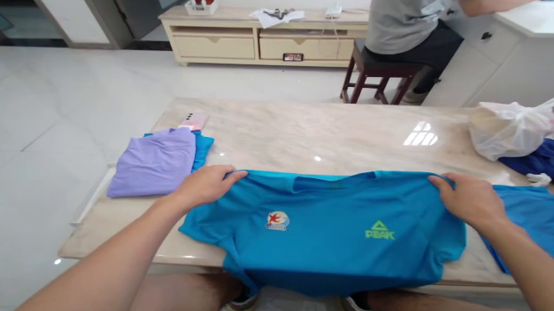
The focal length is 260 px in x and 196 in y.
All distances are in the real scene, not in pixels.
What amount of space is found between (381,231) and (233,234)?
287mm

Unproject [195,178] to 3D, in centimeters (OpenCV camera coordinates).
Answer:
(-13.5, 5.1, 43.3)

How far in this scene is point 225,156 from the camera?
27.95 inches

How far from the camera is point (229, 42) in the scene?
189.8 cm

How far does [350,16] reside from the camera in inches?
71.41

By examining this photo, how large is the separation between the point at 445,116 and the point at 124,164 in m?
1.005

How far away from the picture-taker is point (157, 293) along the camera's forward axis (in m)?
0.326

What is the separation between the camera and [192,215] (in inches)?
21.42

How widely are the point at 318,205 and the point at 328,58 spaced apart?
6.052 feet

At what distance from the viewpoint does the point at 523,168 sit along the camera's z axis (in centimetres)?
65.4

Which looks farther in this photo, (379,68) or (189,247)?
(379,68)

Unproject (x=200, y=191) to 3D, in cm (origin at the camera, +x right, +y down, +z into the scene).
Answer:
(-11.9, 7.4, 40.4)

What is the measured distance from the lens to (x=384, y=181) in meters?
0.512

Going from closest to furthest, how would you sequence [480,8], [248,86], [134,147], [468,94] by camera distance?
[134,147], [480,8], [468,94], [248,86]

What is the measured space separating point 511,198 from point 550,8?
3.295 ft

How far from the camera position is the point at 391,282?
19.04 inches

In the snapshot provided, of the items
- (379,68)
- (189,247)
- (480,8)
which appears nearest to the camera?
(189,247)

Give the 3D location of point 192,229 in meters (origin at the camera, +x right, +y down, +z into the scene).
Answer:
(-0.170, 0.200, 0.521)

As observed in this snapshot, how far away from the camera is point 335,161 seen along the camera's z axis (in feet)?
2.258

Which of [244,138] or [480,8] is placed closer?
[244,138]

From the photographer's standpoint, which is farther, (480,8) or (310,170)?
(480,8)

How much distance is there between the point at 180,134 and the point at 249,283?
0.507 meters

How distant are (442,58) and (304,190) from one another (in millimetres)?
1157
